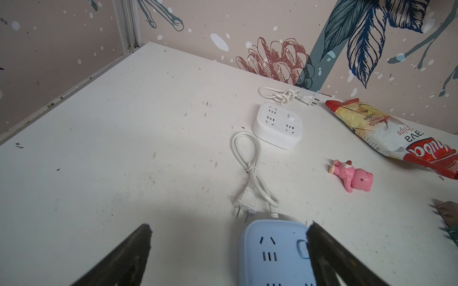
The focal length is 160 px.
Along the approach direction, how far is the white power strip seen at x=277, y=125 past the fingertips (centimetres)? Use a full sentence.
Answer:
Moving straight along its axis, the tool tip reaches the level of the white power strip seen at x=277, y=125 after 23.6 centimetres.
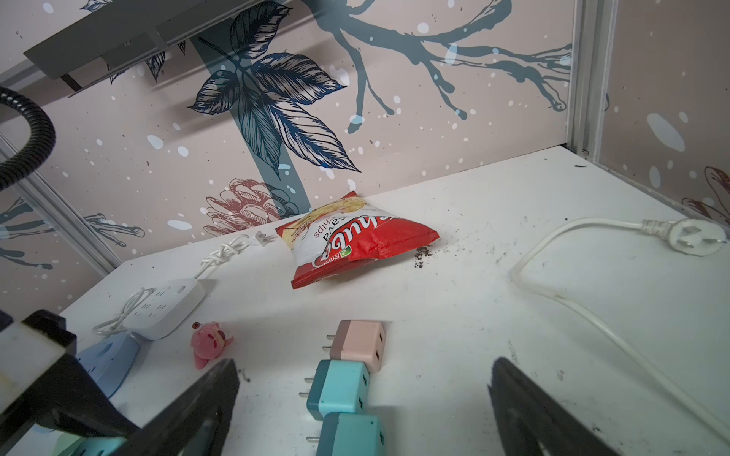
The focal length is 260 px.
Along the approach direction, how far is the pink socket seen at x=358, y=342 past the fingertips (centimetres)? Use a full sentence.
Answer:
Moving straight along its axis, the tool tip reaches the level of the pink socket seen at x=358, y=342 after 10.9 centimetres.
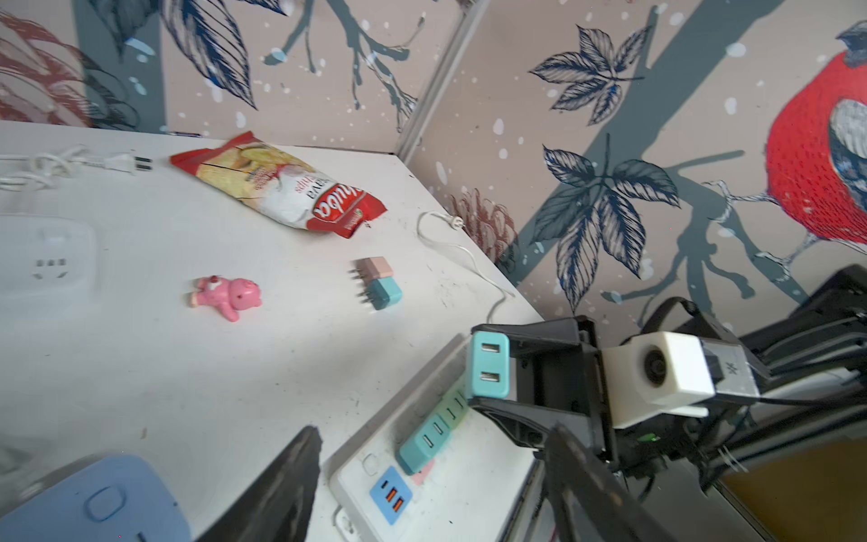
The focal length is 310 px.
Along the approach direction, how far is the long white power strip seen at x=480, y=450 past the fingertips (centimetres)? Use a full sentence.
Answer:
Moving straight along its axis, the tool tip reaches the level of the long white power strip seen at x=480, y=450 after 19.8 centimetres.
